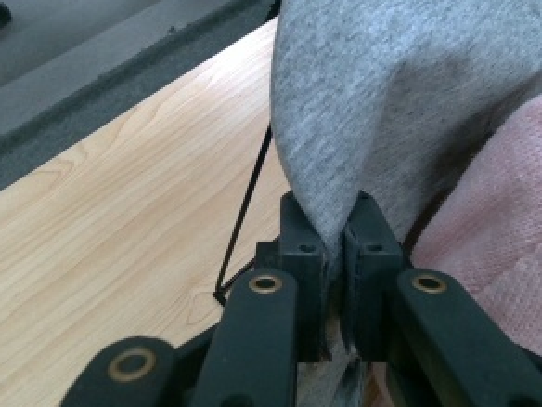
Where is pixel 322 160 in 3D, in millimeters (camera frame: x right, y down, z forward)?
(12, -10, 91)

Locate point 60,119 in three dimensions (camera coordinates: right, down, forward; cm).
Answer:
(-61.2, -24.3, 118.0)

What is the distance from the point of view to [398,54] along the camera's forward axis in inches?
3.52

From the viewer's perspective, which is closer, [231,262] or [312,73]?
[312,73]

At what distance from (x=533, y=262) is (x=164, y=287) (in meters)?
0.222

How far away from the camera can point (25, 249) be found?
0.287 metres

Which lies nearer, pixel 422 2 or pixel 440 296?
pixel 440 296

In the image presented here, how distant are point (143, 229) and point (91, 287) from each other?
0.165ft

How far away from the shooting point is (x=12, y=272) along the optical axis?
279 millimetres

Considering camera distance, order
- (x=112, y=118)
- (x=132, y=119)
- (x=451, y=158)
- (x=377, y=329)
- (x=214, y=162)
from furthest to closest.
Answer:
(x=112, y=118) > (x=132, y=119) > (x=214, y=162) > (x=451, y=158) > (x=377, y=329)

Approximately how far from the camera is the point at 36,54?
1.336m

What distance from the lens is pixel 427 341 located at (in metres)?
0.058

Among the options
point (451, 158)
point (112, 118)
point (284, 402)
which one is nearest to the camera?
point (284, 402)

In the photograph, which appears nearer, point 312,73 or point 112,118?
point 312,73

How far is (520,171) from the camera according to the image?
9.4 cm

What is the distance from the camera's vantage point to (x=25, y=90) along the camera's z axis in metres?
1.251

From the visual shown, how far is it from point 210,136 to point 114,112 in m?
0.962

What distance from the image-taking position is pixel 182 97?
0.359 meters

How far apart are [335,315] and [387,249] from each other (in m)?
0.023

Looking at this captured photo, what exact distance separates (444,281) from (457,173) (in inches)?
3.25

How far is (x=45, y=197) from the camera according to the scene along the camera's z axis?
1.018ft

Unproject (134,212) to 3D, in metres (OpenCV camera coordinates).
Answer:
(-0.100, 0.007, 0.298)

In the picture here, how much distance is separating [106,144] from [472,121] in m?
0.292
